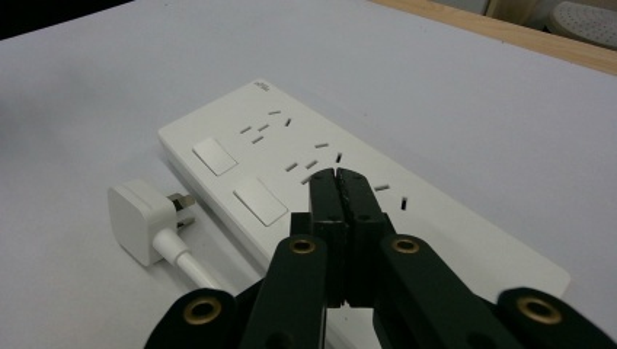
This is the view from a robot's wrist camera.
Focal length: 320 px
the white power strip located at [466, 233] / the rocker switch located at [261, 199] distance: 97 mm
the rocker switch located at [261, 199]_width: 14 mm
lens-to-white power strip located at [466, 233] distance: 141 mm
